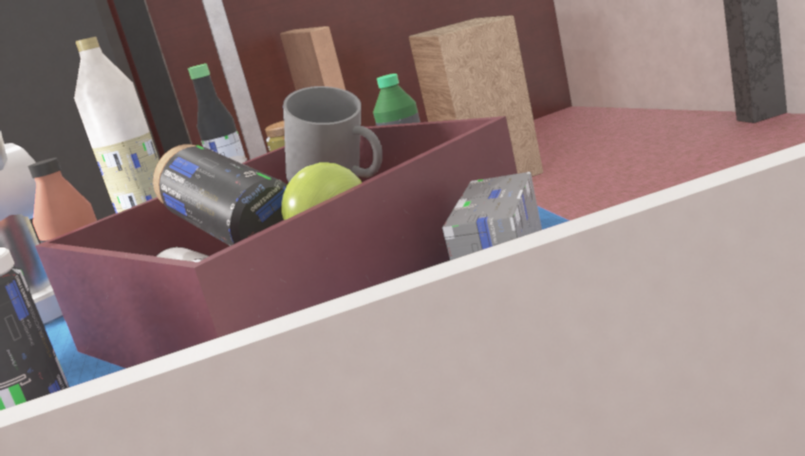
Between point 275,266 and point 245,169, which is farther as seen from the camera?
point 245,169

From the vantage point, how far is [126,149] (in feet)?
3.855

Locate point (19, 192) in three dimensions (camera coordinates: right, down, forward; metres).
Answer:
(-0.449, -0.042, 0.909)

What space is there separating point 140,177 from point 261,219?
1.765ft

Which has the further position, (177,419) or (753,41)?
(753,41)

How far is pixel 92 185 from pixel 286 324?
6.982 ft

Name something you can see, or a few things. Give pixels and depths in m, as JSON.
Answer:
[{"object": "jar", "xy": [218, 193], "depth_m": 0.729}]

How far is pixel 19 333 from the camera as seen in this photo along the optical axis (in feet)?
2.041

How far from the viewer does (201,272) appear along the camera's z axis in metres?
0.570

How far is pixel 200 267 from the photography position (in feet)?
1.868

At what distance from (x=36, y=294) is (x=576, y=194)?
2276 millimetres

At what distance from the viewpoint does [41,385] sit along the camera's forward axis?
2.086 ft

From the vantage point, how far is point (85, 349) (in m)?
0.789

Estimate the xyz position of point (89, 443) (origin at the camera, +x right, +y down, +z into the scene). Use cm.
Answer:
(-14.8, 10.2, 36.7)

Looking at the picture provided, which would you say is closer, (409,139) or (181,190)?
(181,190)

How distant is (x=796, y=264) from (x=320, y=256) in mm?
358

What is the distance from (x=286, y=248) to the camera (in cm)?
62.5

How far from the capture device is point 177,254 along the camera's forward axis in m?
0.798
